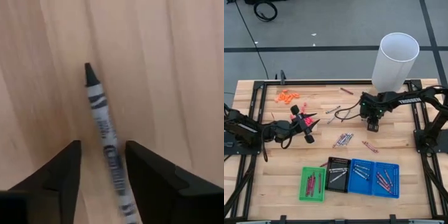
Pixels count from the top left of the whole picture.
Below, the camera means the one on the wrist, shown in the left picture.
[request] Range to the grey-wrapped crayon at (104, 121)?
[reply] Looks like 10 centimetres.
